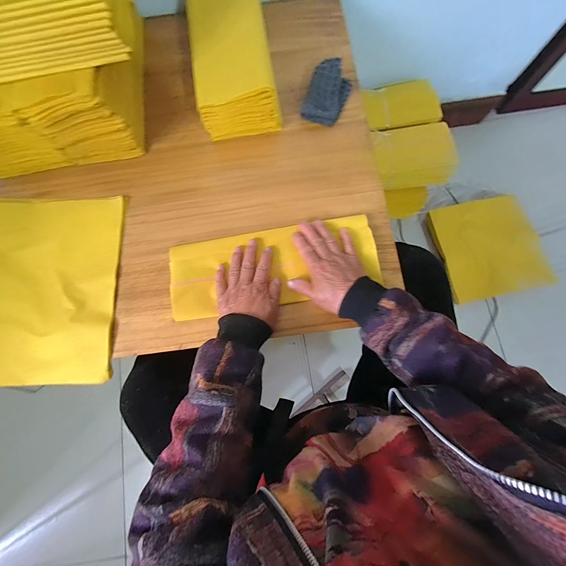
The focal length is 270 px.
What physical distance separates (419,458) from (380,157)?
66.1 centimetres

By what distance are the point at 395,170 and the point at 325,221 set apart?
1.260 feet

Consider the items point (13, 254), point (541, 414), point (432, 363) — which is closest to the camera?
point (541, 414)

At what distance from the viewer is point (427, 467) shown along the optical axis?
21.9cm

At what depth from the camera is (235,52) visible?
412 mm

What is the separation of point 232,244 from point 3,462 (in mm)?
1038

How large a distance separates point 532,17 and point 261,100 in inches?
32.68

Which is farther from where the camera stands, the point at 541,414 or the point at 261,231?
the point at 261,231

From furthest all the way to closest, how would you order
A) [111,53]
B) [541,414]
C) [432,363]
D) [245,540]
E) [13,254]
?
1. [13,254]
2. [111,53]
3. [432,363]
4. [541,414]
5. [245,540]

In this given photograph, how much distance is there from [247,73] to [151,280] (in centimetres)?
35.3

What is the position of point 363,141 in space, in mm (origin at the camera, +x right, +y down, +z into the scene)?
(137, -242, 459)

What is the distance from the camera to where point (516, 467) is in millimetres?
175

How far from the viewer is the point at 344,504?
0.207m

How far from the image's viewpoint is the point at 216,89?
0.416 metres

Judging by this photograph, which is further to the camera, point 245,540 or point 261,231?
point 261,231

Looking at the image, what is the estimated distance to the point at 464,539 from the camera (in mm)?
164

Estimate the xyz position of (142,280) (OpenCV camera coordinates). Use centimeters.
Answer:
(-22.5, -0.4, 43.0)

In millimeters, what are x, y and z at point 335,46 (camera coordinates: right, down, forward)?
(98, -441, 501)

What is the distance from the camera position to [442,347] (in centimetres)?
29.6

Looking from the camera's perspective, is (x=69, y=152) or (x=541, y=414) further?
(x=69, y=152)

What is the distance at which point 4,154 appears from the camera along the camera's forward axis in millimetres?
419

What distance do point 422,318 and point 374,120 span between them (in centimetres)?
66.4

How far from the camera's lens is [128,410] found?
1.327ft
